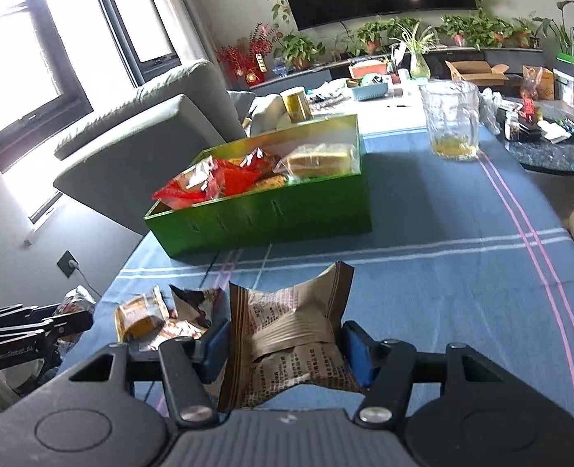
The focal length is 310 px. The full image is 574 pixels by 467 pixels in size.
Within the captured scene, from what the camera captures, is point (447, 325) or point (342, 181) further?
point (342, 181)

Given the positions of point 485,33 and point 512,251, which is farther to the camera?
point 485,33

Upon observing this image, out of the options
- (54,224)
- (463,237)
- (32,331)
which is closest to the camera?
(32,331)

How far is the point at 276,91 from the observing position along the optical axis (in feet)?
7.609

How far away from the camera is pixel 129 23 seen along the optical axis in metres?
1.591

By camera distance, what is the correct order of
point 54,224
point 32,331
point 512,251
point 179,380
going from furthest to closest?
point 54,224 → point 512,251 → point 32,331 → point 179,380

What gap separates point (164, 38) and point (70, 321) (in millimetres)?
2519

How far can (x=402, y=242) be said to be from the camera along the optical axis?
280mm

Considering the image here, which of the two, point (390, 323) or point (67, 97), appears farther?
point (67, 97)

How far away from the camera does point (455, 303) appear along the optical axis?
8.14 inches

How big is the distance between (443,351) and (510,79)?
252.6cm

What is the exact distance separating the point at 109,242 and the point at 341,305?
57.34 inches

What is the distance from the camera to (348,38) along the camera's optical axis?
83.49 inches

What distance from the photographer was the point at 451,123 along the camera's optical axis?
332 millimetres

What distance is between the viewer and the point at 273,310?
0.126 m

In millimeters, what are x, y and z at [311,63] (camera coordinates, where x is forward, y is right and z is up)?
(2197, 200, 1382)

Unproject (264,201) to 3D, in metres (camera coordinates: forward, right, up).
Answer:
(0.310, -0.023, 0.033)

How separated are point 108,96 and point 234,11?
4.478 ft

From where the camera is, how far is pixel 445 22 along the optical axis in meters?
1.813

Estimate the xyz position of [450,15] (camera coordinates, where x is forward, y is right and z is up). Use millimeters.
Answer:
(1785, 1360, 1856)

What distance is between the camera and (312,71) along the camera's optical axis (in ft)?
7.068

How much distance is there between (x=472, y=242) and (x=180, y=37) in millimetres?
2488

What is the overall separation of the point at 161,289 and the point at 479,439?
0.362 meters
